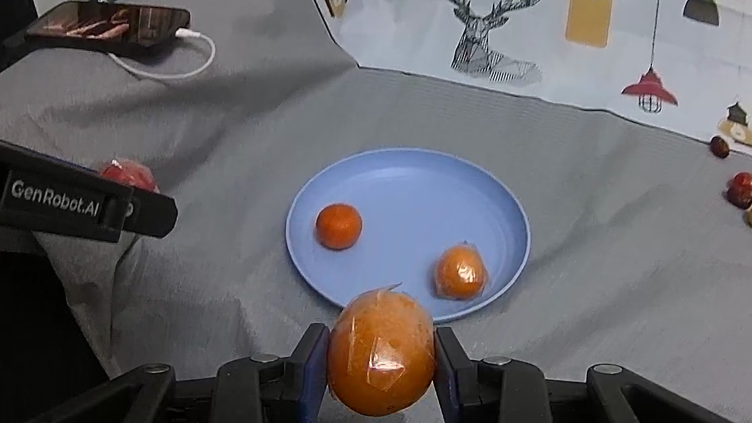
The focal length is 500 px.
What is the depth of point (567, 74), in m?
0.641
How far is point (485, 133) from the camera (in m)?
0.559
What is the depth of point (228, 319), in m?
0.352
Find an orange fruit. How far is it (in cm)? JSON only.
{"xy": [340, 223], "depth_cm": 41.1}
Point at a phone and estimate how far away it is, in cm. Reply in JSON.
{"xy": [123, 29], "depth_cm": 39.0}
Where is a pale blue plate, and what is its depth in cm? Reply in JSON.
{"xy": [421, 202], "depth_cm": 46.3}
